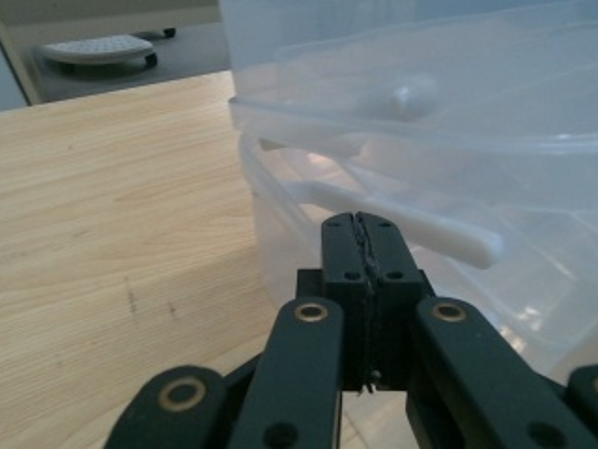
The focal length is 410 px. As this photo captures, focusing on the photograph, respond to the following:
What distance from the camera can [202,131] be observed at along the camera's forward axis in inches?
15.49

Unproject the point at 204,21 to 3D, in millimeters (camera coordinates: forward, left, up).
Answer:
(1351, 313, 674)

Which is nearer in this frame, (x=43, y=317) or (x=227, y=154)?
(x=43, y=317)

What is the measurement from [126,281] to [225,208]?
0.091 metres

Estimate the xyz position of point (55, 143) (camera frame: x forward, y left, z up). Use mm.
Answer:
(368, 218, 73)

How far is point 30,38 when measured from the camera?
115.9 centimetres

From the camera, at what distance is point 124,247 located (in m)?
0.285

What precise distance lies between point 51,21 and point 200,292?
1.259 metres

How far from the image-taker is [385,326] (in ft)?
0.266

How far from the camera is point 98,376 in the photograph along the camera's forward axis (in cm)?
22.0

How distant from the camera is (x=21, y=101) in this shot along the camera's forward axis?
1.223 metres

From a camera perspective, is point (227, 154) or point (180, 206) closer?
point (180, 206)

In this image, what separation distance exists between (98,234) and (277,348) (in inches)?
10.58

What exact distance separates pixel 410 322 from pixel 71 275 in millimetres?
254

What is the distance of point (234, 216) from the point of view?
313 millimetres

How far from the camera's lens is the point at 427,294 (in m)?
0.084

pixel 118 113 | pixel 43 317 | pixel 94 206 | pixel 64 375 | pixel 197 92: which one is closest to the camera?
pixel 64 375
